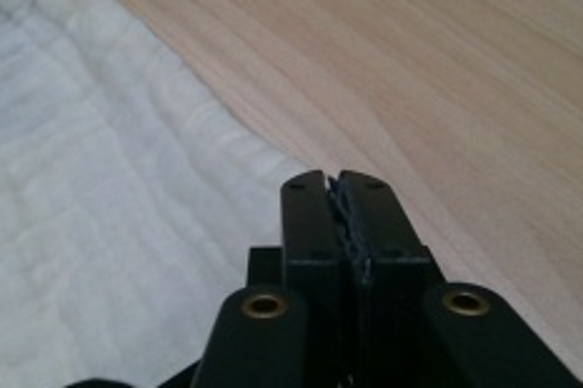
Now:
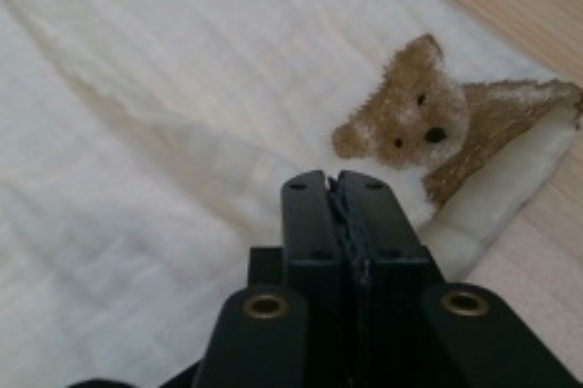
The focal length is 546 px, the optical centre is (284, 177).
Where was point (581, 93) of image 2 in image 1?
out of view
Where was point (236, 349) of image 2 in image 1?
on the gripper
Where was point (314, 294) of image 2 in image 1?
on the gripper
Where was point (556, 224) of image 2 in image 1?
out of view
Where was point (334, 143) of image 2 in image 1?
out of view
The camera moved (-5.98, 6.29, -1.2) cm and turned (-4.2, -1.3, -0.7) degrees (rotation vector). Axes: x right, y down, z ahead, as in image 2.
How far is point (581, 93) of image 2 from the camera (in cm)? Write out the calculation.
In image 1: out of view, so can't triangulate
Depth ≈ 14.3 cm
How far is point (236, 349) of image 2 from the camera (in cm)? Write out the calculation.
In image 1: it moves with the camera, so can't triangulate
Depth ≈ 6.2 cm
